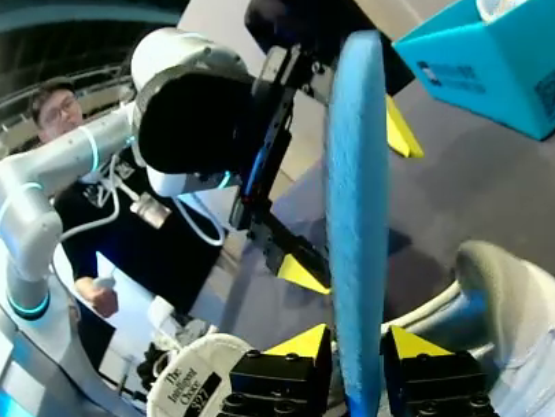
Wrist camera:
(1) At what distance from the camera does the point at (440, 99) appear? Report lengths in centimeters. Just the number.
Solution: 45.7
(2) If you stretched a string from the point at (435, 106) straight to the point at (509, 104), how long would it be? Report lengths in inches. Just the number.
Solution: 10.3
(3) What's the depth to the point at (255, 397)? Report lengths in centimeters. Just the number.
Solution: 7.3
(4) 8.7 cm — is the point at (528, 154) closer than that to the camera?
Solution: no
